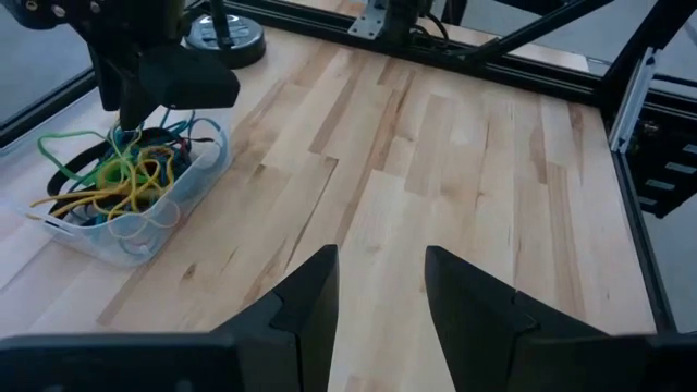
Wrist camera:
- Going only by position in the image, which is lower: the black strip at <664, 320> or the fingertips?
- The black strip at <664, 320>
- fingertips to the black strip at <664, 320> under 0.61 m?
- Yes
